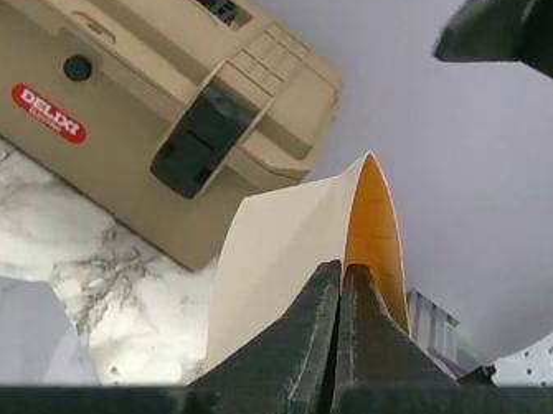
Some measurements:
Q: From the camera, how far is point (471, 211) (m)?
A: That's 0.871 m.
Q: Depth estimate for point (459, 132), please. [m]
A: Roughly 0.823 m from the viewpoint.
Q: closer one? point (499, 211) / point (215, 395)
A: Going with point (215, 395).
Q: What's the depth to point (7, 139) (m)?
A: 0.696 m, roughly.
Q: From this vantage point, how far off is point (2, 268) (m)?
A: Its depth is about 0.589 m.
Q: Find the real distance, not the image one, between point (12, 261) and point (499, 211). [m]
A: roughly 0.594 m
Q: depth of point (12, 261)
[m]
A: 0.600 m.
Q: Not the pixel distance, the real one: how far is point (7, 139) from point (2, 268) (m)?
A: Straight line: 0.166 m.
